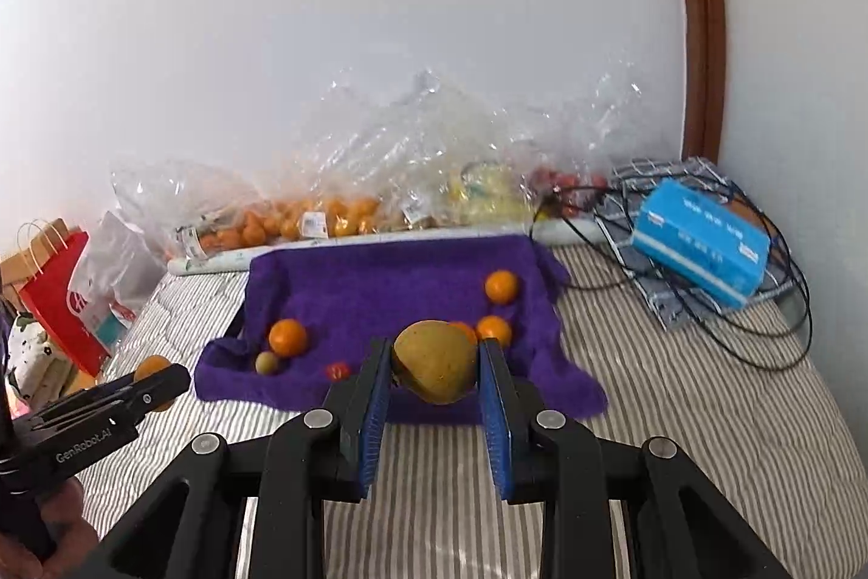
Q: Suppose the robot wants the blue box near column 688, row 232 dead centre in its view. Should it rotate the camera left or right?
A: Right.
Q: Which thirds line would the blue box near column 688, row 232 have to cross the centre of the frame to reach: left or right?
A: Left.
